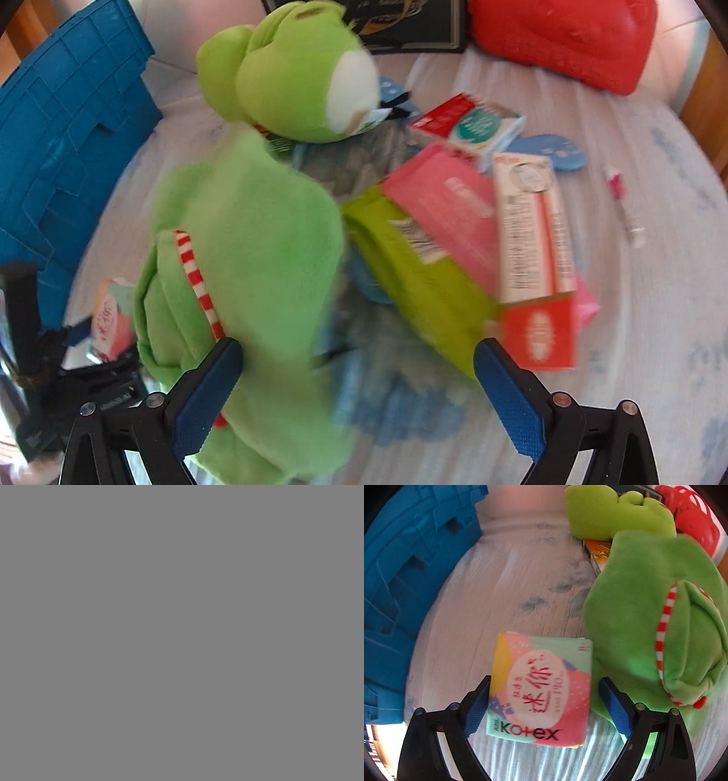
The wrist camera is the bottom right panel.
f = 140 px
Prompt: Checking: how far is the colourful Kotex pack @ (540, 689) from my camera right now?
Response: 8.5 cm

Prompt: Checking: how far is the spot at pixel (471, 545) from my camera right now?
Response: 25.6 cm

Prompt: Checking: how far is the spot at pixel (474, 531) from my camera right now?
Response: 23.9 cm

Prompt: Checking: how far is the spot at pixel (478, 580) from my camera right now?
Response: 19.8 cm

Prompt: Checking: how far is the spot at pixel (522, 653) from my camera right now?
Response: 9.4 cm

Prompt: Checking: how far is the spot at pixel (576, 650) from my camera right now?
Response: 9.5 cm

